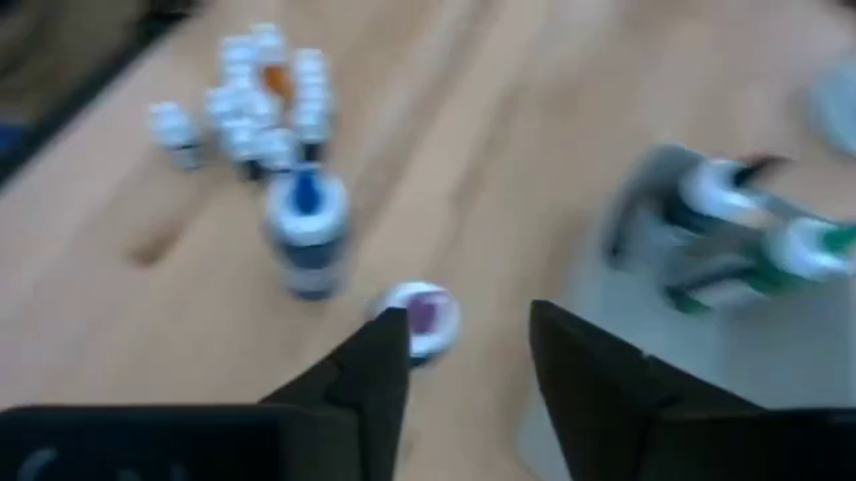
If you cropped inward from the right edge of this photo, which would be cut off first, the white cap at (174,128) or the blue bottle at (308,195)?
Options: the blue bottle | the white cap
the blue bottle
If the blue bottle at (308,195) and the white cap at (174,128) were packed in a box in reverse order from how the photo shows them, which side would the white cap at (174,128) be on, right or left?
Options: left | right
right
